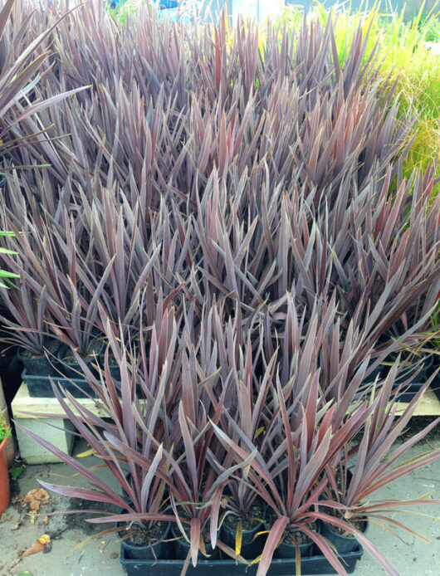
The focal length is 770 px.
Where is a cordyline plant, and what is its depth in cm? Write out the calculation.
Location: (154, 436)
Edge pixels: (141, 339), (188, 558)
Size in the image = √((188 − 141)² + (558 − 339)²) = 224 px
Physical size ≈ 49.0 cm
Distance = focal length × physical size / size in the image = 770 × 49.0 / 224 = 168.4 cm
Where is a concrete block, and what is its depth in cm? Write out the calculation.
Location: (48, 435)
Edge pixels: (18, 445), (73, 429)
Size in the image = √((73 − 18)² + (445 − 429)²) = 57 px
Physical size ≈ 15.5 cm
Distance = focal length × physical size / size in the image = 770 × 15.5 / 57 = 209.4 cm
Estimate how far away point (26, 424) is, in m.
2.080
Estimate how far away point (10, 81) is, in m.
2.156
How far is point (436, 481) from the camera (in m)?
2.107
